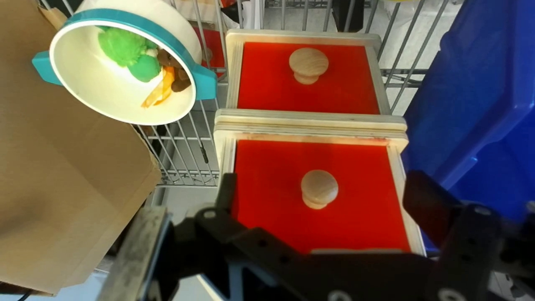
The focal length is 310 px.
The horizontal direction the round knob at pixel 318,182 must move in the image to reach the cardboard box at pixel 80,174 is left.
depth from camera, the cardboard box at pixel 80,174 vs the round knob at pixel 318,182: farther
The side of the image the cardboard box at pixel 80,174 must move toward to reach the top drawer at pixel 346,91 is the right.
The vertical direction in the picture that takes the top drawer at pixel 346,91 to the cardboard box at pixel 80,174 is down.
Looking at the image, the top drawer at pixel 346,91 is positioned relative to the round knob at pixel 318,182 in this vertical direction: up.
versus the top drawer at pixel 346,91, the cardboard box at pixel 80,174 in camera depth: farther
